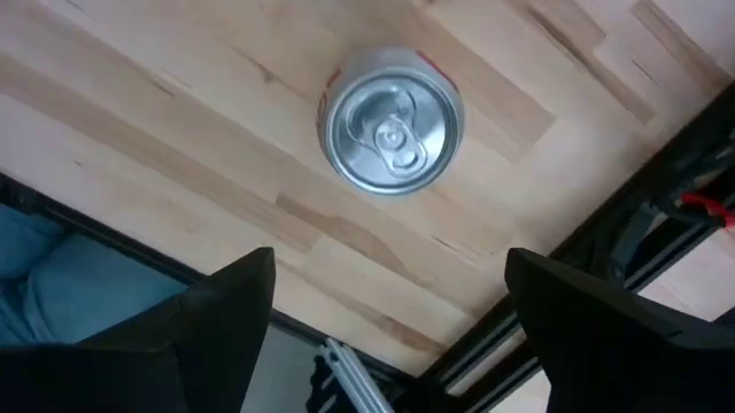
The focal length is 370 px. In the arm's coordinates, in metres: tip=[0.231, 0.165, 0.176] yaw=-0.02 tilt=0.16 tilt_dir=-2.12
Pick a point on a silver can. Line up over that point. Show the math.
Silver can: pixel (391, 121)
Spot straight below the gripper: (400, 181)
Offset right in the picture ≈ -0.006 m
Offset up in the picture ≈ 0.026 m
Picture right, in the arm's axes = (cos(yaw), sin(yaw)) = (cos(-0.02), sin(-0.02)) = (1.000, -0.020)
Picture up, in the arm's axes = (-sin(yaw), cos(yaw)) = (0.020, 1.000)
Move = offset right × picture right + offset up × picture up = -0.006 × (1.000, -0.020) + 0.026 × (0.020, 1.000) = (-0.005, 0.026) m
New position = tip + move = (0.231, 0.165) + (-0.005, 0.026) = (0.226, 0.191) m
Distance to move = √((-0.005)² + 0.026²) = 0.026 m
Already lined up (within 0.02 m)? 0.026 ≥ 0.02, so no
